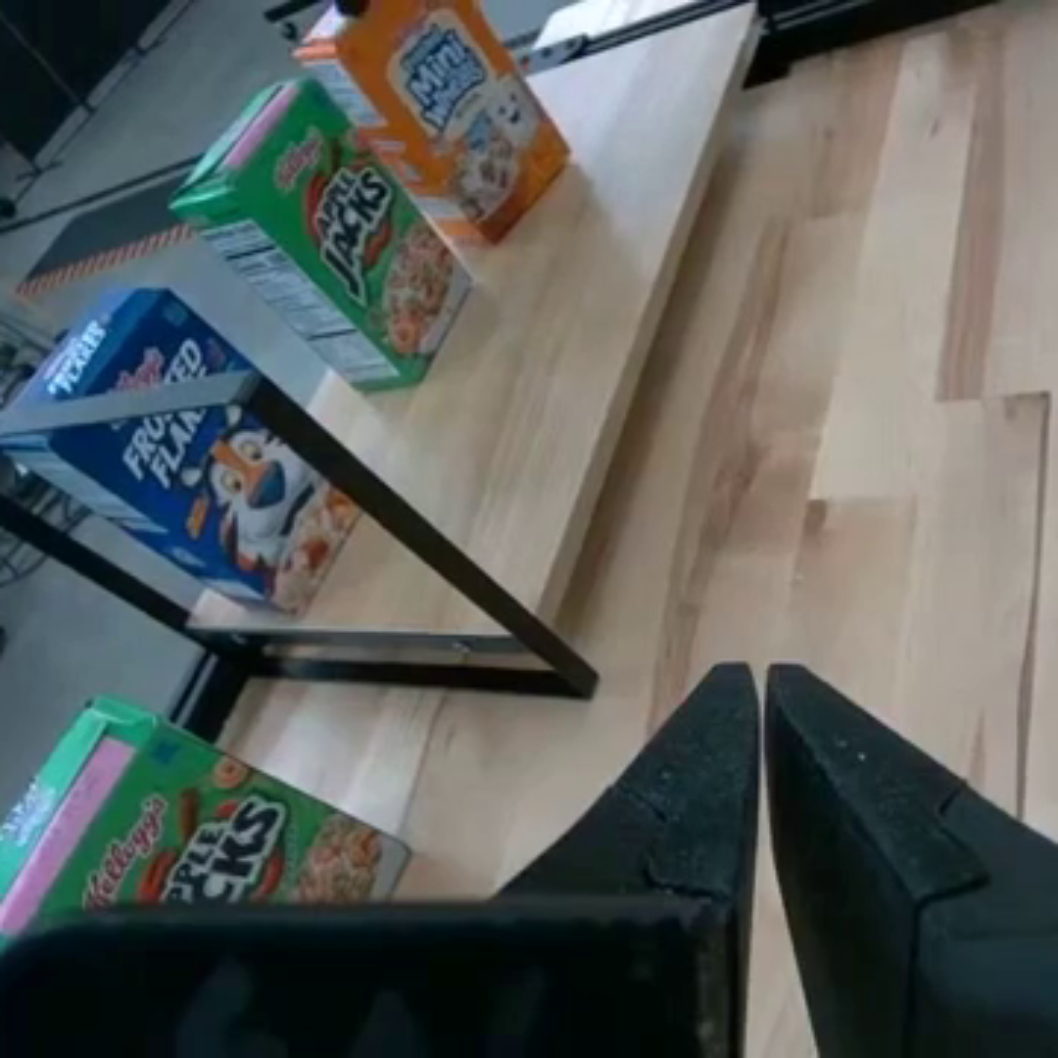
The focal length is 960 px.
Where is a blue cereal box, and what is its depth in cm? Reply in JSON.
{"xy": [183, 474], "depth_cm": 34.7}
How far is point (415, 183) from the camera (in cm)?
48.2
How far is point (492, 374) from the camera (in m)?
0.433
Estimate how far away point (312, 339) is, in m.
0.441
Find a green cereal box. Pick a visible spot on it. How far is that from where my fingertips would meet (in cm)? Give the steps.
Where the fingertips would meet: at (760, 704), depth ≈ 11.0 cm
Green cereal box: at (295, 204), depth ≈ 39.3 cm
Forward = object depth - fingertip depth = 39.3 - 11.0 = 28.3 cm
Right of the fingertips ≈ -16.7 cm
Down from the fingertips ≈ -15.7 cm
Straight-line distance = sqrt(forward^2 + right^2 + down^2) = sqrt(28.3^2 + (-16.7)^2 + (-15.7)^2) = 36.4 cm
